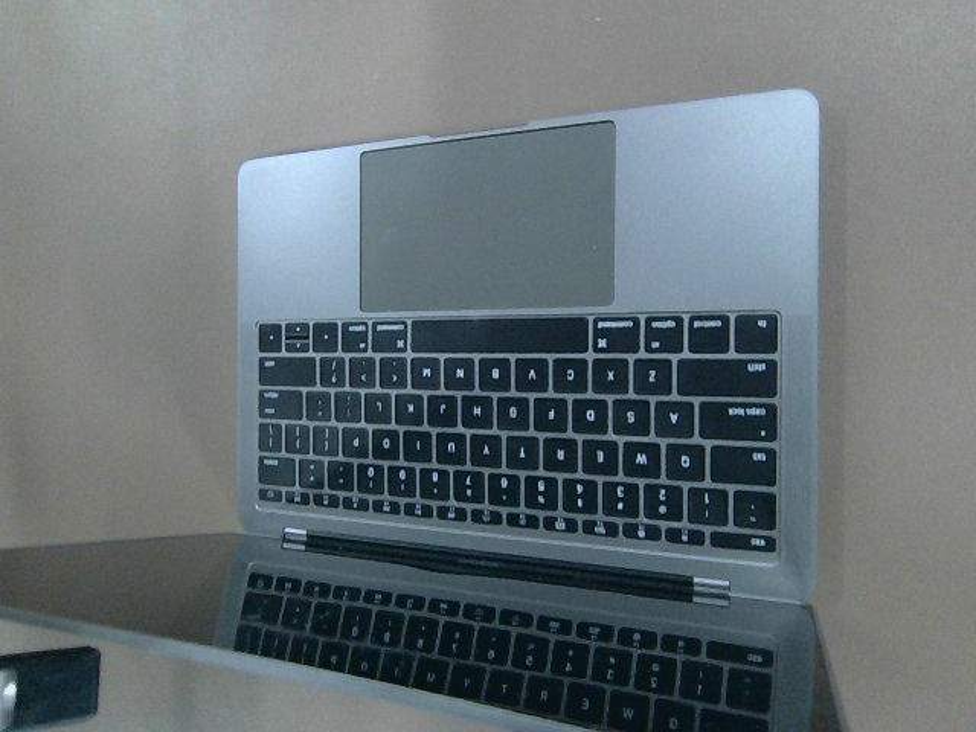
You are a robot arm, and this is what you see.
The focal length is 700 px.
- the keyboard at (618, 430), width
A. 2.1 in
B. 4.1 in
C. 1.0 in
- B. 4.1 in
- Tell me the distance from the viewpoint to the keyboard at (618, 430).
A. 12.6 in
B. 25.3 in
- A. 12.6 in
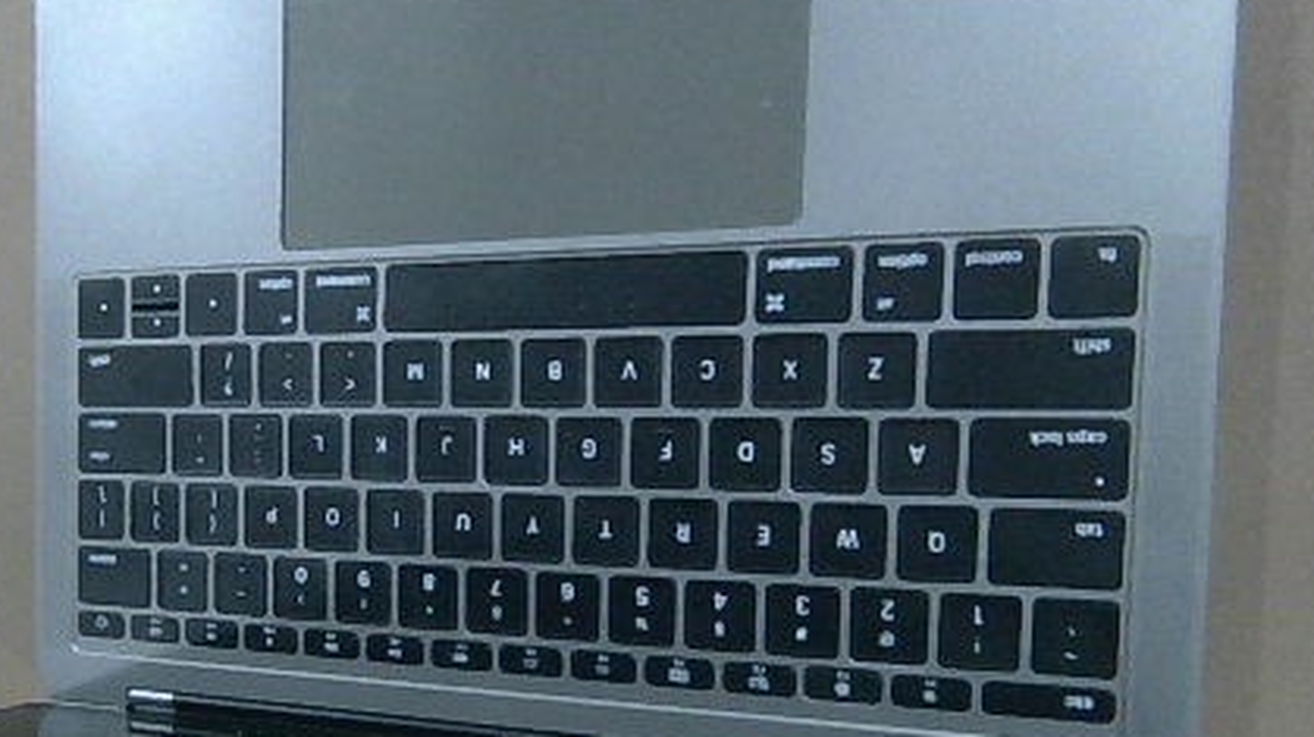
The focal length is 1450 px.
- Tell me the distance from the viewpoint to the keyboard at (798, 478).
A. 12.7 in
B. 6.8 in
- A. 12.7 in
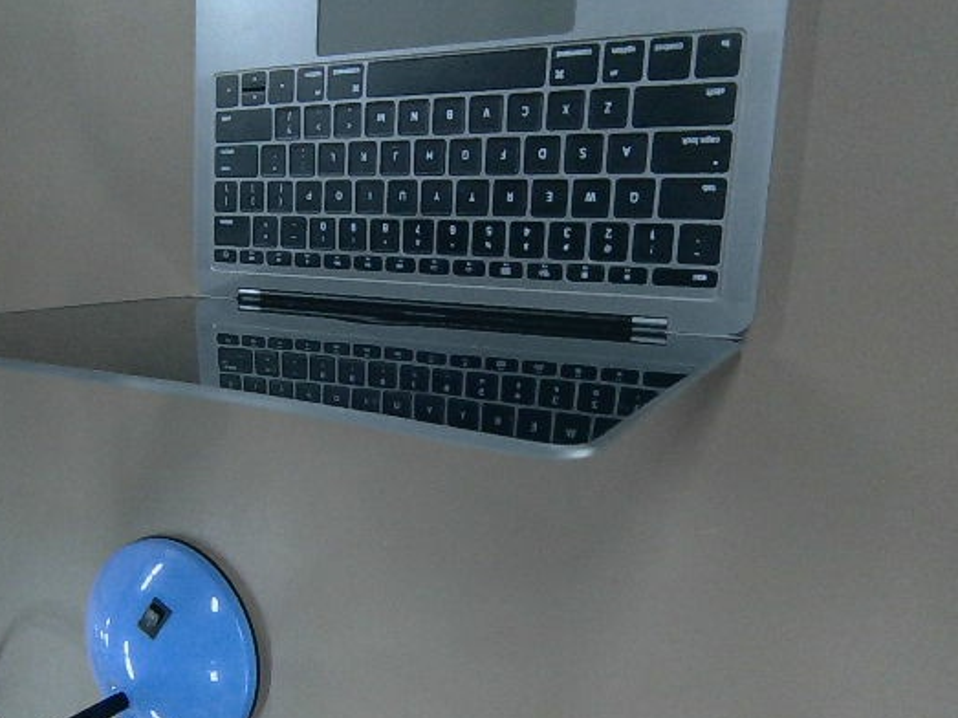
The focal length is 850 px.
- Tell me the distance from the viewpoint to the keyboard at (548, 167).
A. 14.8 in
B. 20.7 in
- A. 14.8 in
